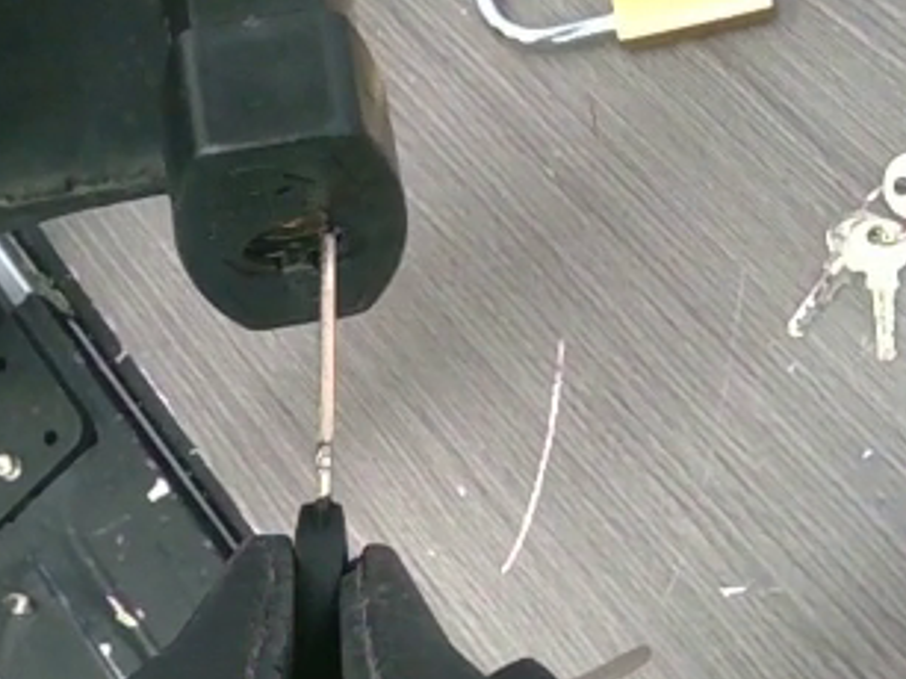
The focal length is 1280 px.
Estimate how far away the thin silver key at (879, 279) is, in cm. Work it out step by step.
True size ≈ 4.4 cm
Edges: (879, 219), (879, 361)
Size in the image = 361 - 219 = 142 px
Distance from the camera = focal length × true size / size in the image = 1280 × 4.4 / 142 = 39.7 cm
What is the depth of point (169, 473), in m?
0.48
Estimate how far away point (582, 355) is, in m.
0.42
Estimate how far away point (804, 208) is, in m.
0.40
